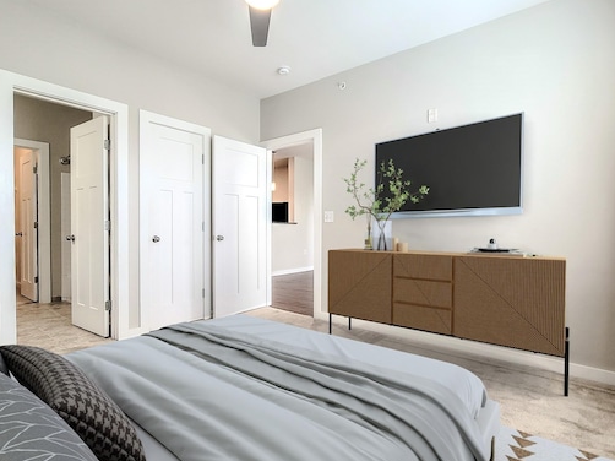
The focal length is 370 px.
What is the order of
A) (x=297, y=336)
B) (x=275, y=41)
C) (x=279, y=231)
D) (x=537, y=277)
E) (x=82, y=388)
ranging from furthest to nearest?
(x=279, y=231), (x=275, y=41), (x=537, y=277), (x=297, y=336), (x=82, y=388)

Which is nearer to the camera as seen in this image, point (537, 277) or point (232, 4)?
point (537, 277)

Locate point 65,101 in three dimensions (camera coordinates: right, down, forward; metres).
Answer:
(-1.94, -1.03, 2.93)

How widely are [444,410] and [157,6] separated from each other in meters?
3.15

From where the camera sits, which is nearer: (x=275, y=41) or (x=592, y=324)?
(x=592, y=324)

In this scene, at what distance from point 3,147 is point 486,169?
11.7ft

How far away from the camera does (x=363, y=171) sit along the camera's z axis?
376cm

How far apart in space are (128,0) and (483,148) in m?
2.88

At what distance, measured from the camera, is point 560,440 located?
1772mm

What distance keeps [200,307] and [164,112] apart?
6.62 ft

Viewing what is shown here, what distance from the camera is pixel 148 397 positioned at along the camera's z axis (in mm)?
954

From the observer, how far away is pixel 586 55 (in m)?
2.66

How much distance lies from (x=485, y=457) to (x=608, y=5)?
302cm

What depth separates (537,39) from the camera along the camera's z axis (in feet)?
9.36

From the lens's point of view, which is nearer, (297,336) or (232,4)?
(297,336)

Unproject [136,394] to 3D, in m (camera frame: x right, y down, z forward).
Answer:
(-0.48, 0.46, 0.98)

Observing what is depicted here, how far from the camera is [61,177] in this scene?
15.9ft

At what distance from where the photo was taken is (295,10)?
9.26ft

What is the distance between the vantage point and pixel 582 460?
1610mm

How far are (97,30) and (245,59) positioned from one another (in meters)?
1.26

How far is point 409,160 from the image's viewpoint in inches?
133

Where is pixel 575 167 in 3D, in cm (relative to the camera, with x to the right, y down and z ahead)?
(186, -43, 267)

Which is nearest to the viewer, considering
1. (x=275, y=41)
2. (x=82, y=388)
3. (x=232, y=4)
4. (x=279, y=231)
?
(x=82, y=388)
